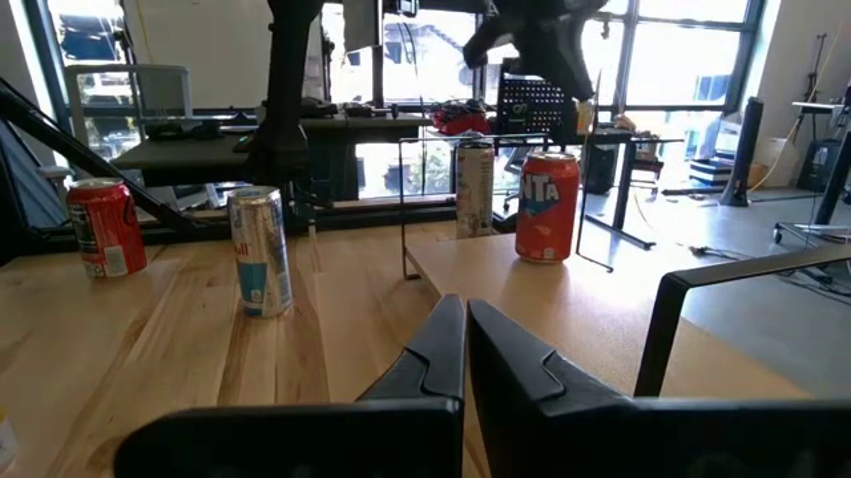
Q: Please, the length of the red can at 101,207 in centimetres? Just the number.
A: 12.1
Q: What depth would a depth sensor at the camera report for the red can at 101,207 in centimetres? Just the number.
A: 51.0
